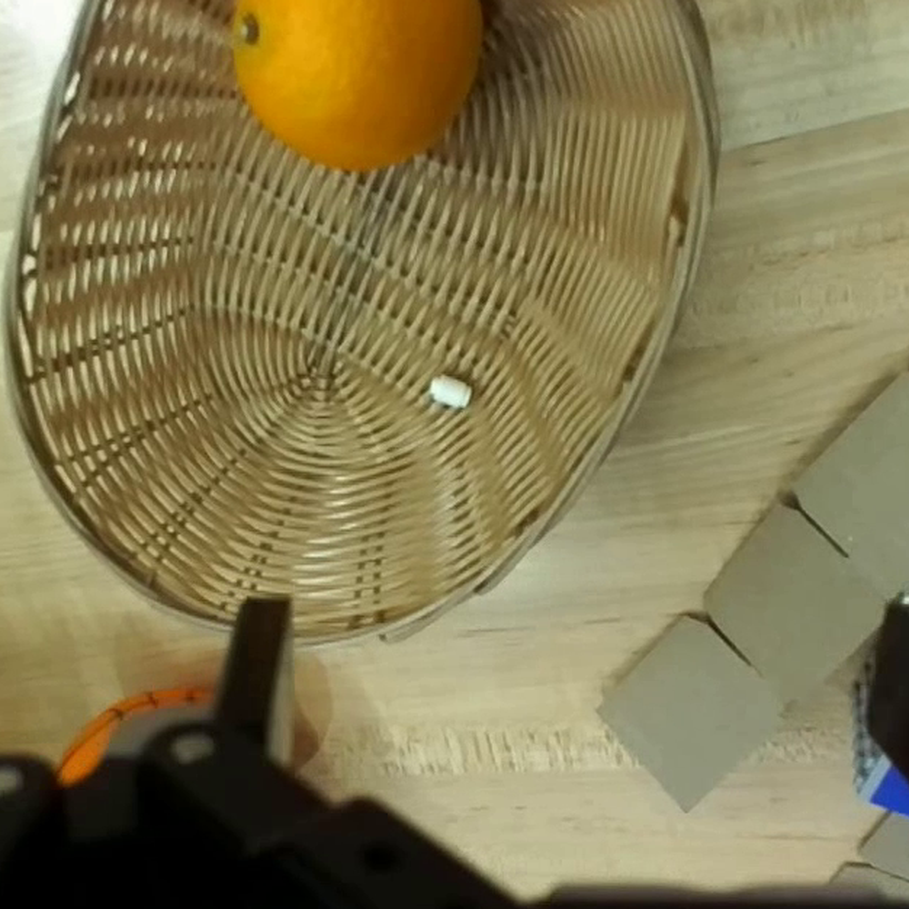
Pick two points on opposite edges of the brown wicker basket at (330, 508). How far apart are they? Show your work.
Physical size ≈ 17.5 cm
Opposite edges: (6, 321), (671, 321)
Size in the image = 671 − 6 = 665 px
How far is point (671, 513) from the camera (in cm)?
33.3
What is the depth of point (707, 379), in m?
0.308
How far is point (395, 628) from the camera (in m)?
0.312
